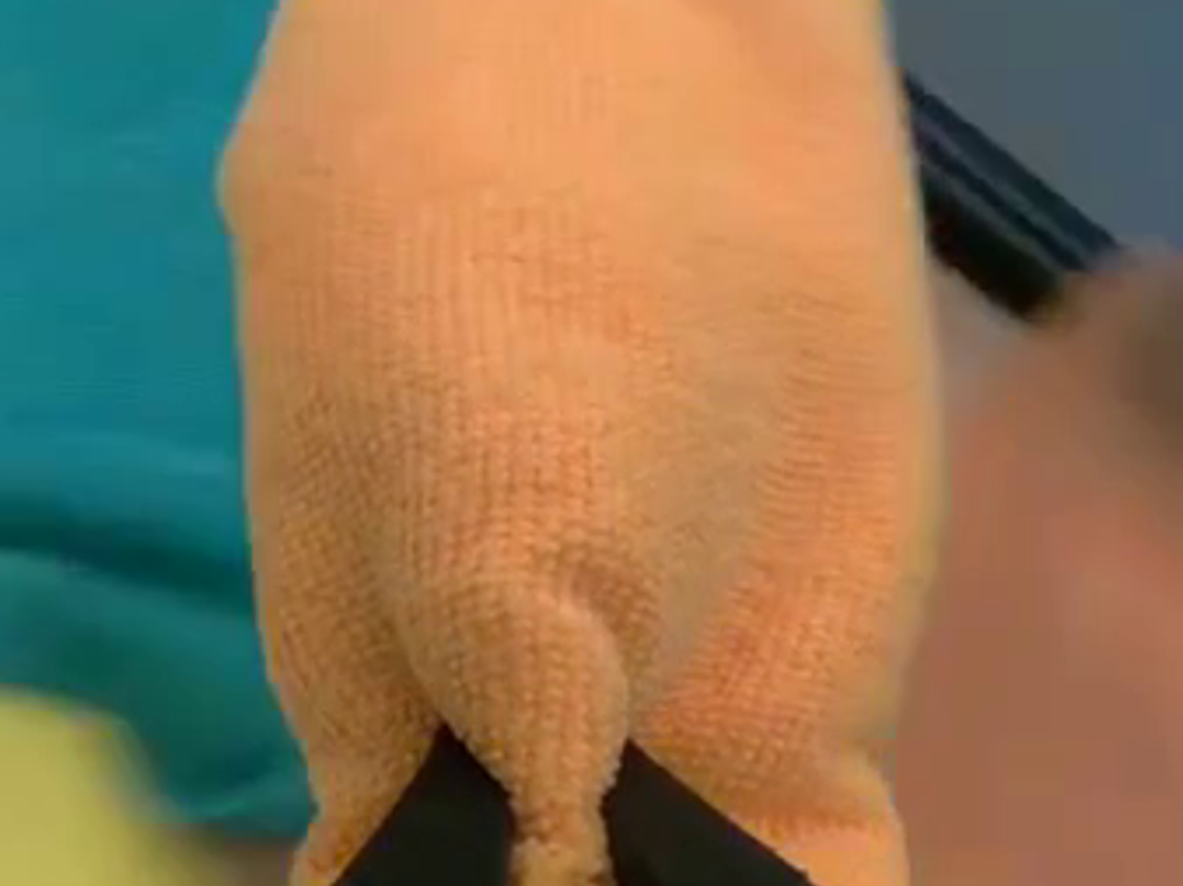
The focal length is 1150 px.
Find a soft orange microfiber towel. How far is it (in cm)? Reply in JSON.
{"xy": [572, 411], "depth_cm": 9.8}
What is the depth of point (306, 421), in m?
0.107
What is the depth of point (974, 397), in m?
0.336
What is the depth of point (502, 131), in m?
0.107
